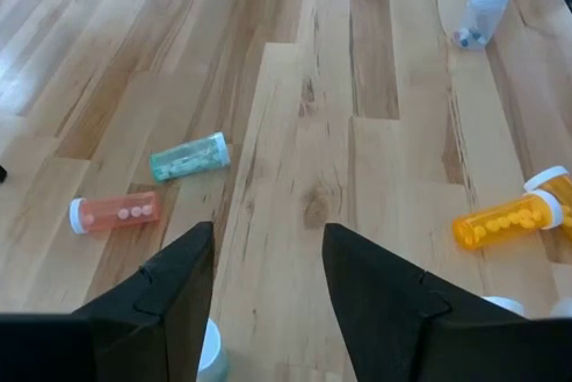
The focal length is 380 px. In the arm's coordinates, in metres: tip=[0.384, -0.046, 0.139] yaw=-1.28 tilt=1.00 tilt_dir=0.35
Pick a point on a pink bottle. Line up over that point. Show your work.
Pink bottle: pixel (115, 213)
Going straight down, the gripper lands at: (280, 355)
Offset right in the image ≈ -0.118 m
Offset up in the image ≈ 0.097 m
Image right, in the arm's axes = (cos(yaw), sin(yaw)) = (cos(-1.28), sin(-1.28)) = (0.287, -0.958)
Image up, in the arm's axes = (-sin(yaw), cos(yaw)) = (0.958, 0.287)
Move = offset right * image right + offset up * image up = -0.118 * (0.287, -0.958) + 0.097 * (0.958, 0.287) = (0.059, 0.141) m
New position = tip + move = (0.384, -0.046) + (0.059, 0.141) = (0.443, 0.095) m
Length of the move = sqrt(0.059^2 + 0.141^2) = 0.153 m
Lined up before the move (within 0.02 m)? 0.153 >= 0.02, so no
